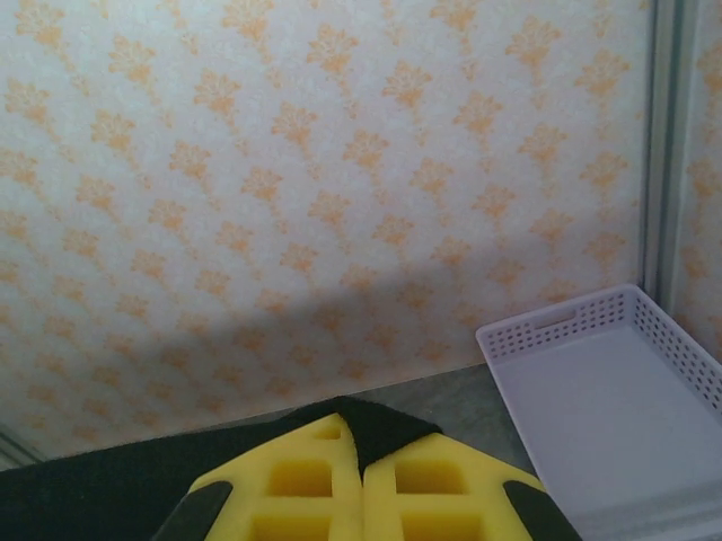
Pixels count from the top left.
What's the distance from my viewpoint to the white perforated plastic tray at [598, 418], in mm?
600 mm
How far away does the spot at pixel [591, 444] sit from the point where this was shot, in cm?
58 cm
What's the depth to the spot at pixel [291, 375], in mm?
782 mm
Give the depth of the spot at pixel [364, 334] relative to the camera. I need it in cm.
73 cm
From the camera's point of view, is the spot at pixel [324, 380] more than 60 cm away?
Yes
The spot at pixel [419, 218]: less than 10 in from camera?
No
